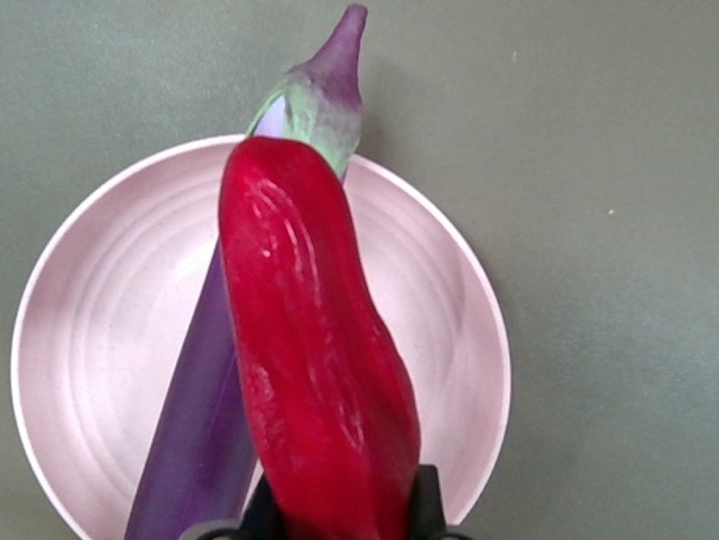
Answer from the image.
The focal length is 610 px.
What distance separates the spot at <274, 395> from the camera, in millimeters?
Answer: 126 mm
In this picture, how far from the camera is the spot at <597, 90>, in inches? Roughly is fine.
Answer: 10 in
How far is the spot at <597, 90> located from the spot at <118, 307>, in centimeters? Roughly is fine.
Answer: 22 cm
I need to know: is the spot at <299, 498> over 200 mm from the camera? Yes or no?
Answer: no
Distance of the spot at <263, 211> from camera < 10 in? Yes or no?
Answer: yes
